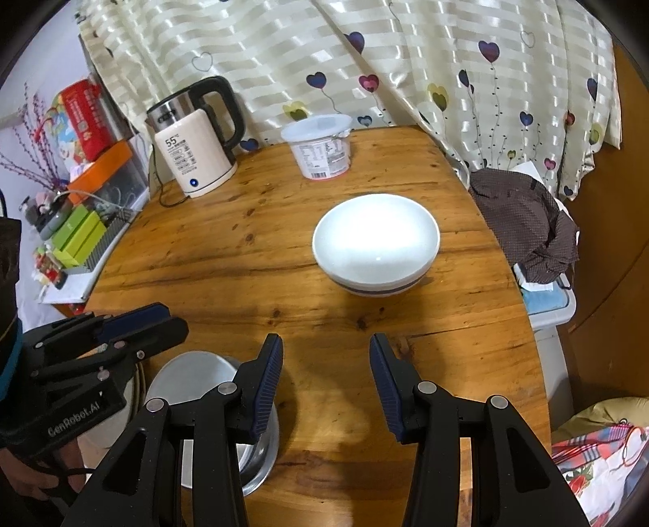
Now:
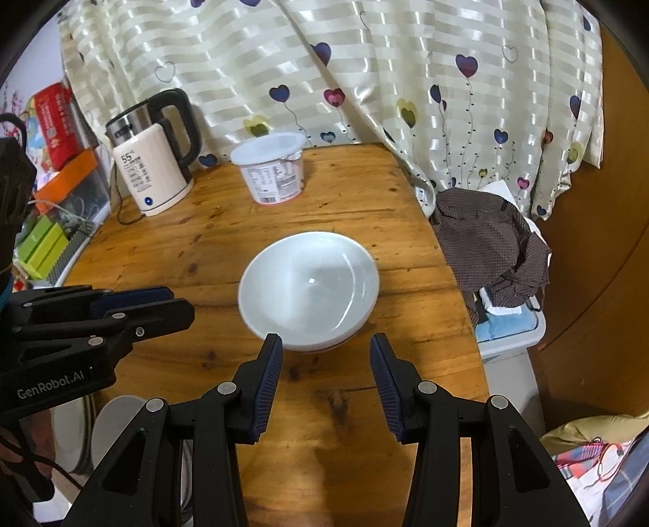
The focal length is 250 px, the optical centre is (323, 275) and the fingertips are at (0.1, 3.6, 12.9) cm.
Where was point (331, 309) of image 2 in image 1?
[394, 263]
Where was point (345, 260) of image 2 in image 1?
[406, 218]
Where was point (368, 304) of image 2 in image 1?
[427, 257]
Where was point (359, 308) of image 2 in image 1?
[419, 261]
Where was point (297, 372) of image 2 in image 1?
[364, 321]
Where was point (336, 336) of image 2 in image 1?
[400, 286]
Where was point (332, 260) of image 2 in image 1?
[394, 219]
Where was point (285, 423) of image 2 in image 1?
[355, 370]
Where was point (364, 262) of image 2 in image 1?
[425, 219]
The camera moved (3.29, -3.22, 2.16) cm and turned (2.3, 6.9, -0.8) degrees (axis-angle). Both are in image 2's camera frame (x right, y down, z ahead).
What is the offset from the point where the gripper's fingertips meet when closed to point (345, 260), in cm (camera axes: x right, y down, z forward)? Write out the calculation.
In image 1: (406, 218)
Lens distortion: too large to triangulate
Estimated depth ≈ 21.4 cm
Right of the camera = (x - centre x) * depth / focal length = (345 - 323) * 21.4 / 250 = 1.9 cm
Down from the camera = (y - centre y) * depth / focal length = (260 - 275) * 21.4 / 250 = -1.3 cm
From the fingertips = (right, down, depth) - fingertips = (1.9, -1.3, 21.4) - (0.1, 3.6, 12.9) = (1.8, -4.9, 8.5) cm
Between the fingers? no
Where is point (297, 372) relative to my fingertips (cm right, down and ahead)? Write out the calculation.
In image 1: (364, 321)
Lens distortion: too large to triangulate
Estimated depth ≈ 20.6 cm
Right of the camera ≈ -2.3 cm
Down from the camera ≈ 8.5 cm
From the fingertips = (right, down, depth) - fingertips = (-2.3, 8.5, 20.6) - (0.1, 3.6, 12.9) = (-2.4, 4.9, 7.7) cm
Between the fingers? no
